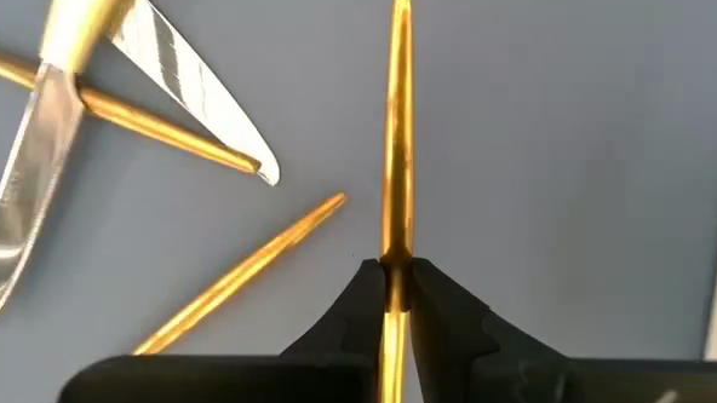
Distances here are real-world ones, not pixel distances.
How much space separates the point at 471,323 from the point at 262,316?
9.5cm

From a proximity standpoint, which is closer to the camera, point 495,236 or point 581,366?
point 581,366

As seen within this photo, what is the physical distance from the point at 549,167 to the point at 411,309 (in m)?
0.07

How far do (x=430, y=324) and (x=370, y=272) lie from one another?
0.02 meters

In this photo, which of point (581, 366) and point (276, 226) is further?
point (276, 226)

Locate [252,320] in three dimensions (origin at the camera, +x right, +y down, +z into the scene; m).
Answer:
(-0.039, 0.044, 0.143)

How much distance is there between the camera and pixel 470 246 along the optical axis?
0.14 metres

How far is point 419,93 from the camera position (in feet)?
0.42

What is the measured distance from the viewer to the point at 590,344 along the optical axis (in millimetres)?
142

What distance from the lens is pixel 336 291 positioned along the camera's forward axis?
140 millimetres

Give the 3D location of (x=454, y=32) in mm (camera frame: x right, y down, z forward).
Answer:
(30, -54, 124)

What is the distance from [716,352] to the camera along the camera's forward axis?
0.14 m

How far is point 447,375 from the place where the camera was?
68 mm

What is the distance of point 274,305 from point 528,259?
9.2 cm

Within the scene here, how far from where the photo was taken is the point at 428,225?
13.5 cm

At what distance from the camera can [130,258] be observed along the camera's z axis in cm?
14.1

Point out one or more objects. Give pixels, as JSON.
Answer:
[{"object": "thin brown wooden utensil", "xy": [397, 143]}]
